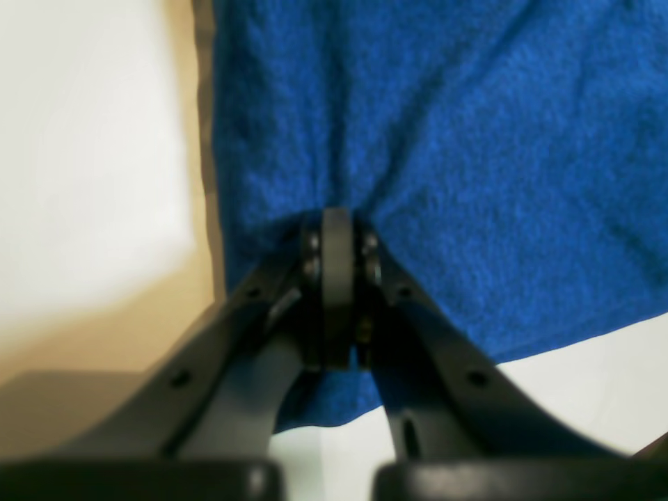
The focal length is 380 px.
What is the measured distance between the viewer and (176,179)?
0.117 meters

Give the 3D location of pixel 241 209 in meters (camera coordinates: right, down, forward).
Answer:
(-0.028, -0.012, 0.114)

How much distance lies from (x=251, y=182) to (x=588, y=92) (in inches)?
5.77

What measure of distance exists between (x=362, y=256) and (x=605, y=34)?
15.6 centimetres

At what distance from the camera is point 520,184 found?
146mm

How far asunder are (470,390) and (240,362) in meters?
0.041

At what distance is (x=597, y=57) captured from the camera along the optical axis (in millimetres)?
160

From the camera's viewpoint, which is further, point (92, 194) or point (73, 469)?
point (92, 194)

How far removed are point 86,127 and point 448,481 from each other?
4.91 inches

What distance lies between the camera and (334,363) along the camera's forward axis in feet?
0.338

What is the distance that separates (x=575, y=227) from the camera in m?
0.159

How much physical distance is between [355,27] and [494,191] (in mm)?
75

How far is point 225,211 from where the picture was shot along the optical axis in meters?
0.116

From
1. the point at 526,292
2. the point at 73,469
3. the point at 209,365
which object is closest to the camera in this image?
the point at 73,469

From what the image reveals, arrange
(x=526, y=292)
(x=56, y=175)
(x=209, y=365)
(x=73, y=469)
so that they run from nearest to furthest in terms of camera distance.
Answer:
(x=73, y=469), (x=209, y=365), (x=56, y=175), (x=526, y=292)

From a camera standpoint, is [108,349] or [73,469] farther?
[108,349]

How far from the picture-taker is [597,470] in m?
0.038

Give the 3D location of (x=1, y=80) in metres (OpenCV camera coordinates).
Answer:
(-0.092, -0.047, 0.103)

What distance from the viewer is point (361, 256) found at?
10.0 cm

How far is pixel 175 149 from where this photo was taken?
0.117m

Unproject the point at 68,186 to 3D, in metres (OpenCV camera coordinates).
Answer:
(-0.077, -0.019, 0.108)

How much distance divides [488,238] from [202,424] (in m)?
0.119

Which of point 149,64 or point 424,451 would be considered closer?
point 424,451
